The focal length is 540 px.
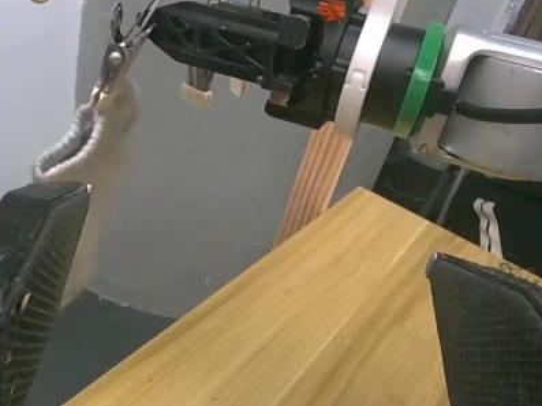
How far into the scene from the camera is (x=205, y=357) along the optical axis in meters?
0.421

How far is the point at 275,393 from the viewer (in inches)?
15.76

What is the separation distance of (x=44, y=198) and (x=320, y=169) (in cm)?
53.3

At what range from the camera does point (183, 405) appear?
376 mm

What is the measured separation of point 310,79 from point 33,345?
0.583ft

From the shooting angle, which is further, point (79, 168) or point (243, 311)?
point (243, 311)

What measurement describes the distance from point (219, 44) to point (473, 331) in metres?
0.165

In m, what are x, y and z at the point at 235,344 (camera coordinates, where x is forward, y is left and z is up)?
(0.438, 0.031, -0.115)

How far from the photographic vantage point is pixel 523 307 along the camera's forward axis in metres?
0.080

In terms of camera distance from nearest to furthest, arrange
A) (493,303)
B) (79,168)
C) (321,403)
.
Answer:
(493,303) → (79,168) → (321,403)

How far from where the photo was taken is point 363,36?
0.215 meters

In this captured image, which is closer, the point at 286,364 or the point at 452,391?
the point at 452,391

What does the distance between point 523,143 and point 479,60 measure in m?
0.039

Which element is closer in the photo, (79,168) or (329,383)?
(79,168)

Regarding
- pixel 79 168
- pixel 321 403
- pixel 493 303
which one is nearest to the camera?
pixel 493 303

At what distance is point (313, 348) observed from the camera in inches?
17.62

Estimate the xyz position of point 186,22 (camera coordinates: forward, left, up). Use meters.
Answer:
(0.218, 0.035, 0.074)

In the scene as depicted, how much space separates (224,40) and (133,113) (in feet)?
0.164

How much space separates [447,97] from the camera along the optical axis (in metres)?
0.220

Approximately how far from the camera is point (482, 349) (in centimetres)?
8.7

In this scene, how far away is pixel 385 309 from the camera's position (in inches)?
19.72

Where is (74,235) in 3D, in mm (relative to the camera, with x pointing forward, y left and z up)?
(88, 33, -5)

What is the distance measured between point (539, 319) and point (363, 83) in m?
0.155
